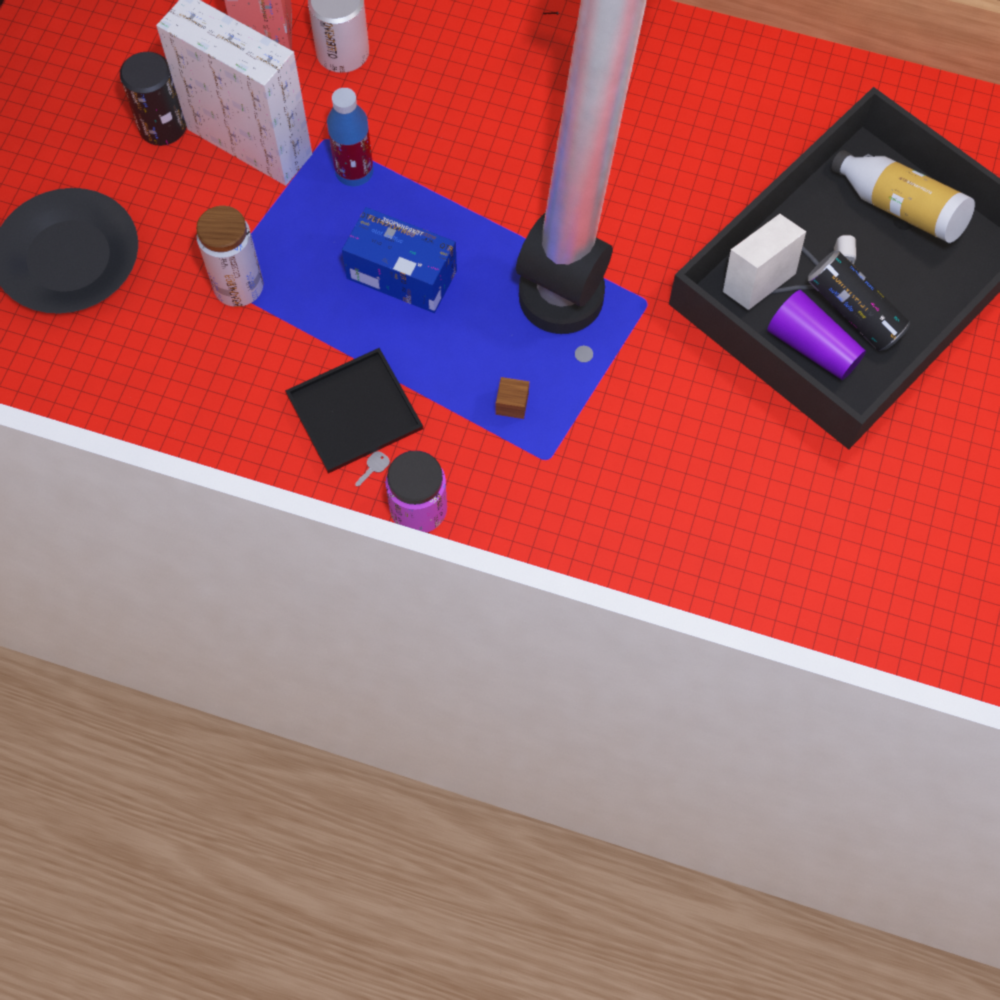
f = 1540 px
**What's the distance from my viewpoint to the can at (x=339, y=33)?**
2.06 meters.

**the depth at the bottle at (x=907, y=194)?**
1.96 meters.

**Please tell me the depth of the plate at (x=66, y=250) as seen from the camera.**
2.02 meters.

**I need to know: is the surface at (x=941, y=231) nearer the camera than the surface at (x=495, y=576) is? True or false?**
False.

**What's the camera depth reading for the block at (x=512, y=397)?**
1.90 meters.

**I need to know if the surface at (x=967, y=110) is closer than 3.4 meters to the camera. True or false?**
True.

